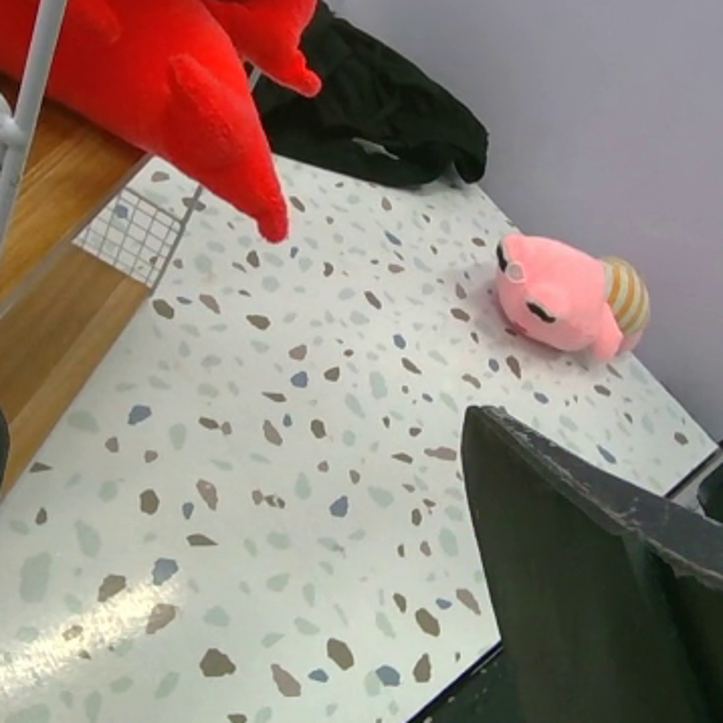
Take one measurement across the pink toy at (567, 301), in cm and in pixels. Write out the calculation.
Real size ≈ 8.9 cm
Edges: (554, 345), (582, 252)
Size in the image = √((582 - 554)² + (345 - 252)²) = 97 px
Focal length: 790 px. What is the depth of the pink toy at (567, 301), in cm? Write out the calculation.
Distance from the camera = focal length × real size / size in the image = 790 × 8.9 / 97 = 72.5 cm
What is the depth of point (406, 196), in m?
0.838
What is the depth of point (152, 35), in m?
0.229
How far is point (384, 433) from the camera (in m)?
0.588
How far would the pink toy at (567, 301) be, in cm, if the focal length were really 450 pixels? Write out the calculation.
Distance from the camera = focal length × real size / size in the image = 450 × 8.9 / 97 = 41.3 cm
